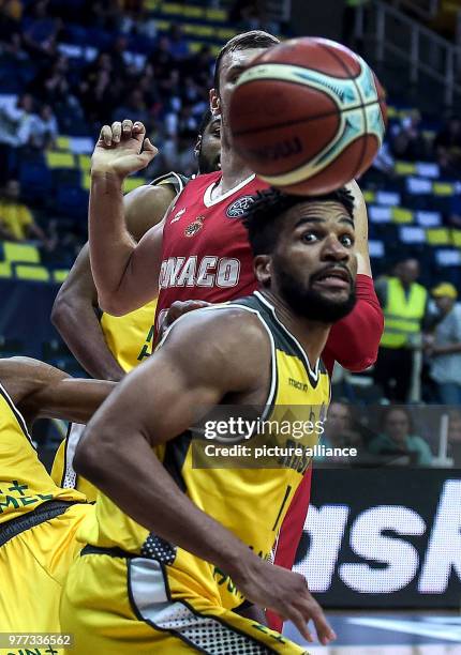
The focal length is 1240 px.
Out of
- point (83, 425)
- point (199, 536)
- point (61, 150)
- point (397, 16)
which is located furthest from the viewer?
point (397, 16)

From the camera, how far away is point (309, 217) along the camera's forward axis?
284 cm

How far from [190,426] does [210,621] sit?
0.41m

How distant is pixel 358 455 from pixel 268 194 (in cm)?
418

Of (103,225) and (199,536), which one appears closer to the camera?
(199,536)

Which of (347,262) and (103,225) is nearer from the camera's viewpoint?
(347,262)

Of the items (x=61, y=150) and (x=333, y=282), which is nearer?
(x=333, y=282)

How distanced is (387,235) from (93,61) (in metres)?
3.95

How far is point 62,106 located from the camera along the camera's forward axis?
531 inches

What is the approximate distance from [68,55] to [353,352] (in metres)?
12.2

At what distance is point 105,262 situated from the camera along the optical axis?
12.4 ft

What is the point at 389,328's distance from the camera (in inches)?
381

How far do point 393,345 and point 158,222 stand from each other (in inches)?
208

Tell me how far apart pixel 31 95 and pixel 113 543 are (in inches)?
441

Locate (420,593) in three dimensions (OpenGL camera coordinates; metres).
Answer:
(1.06, -1.48, -6.86)

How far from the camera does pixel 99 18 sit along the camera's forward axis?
16031 millimetres

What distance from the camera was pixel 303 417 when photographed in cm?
280

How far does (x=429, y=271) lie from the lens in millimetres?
13531

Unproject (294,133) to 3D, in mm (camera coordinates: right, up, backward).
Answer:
(147, 447, -2838)

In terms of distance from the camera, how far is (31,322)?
8727 mm

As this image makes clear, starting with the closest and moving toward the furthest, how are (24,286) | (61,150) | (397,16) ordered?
(24,286), (61,150), (397,16)

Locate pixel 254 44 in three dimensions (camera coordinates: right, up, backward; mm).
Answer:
(69, 805, -3508)

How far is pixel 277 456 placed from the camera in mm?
2762
